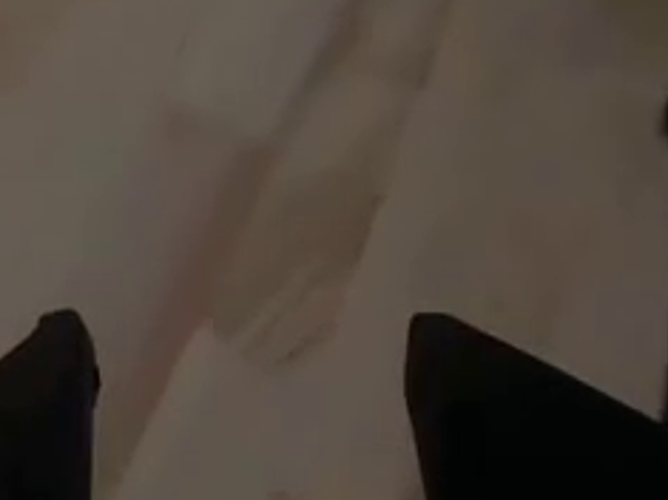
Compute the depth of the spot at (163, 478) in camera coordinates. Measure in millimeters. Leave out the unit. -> 280
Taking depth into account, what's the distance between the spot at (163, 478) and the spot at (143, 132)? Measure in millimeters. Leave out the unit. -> 122
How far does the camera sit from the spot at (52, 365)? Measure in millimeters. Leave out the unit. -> 85
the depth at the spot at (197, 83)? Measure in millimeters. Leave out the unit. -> 345
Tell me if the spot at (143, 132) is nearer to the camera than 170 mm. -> No.
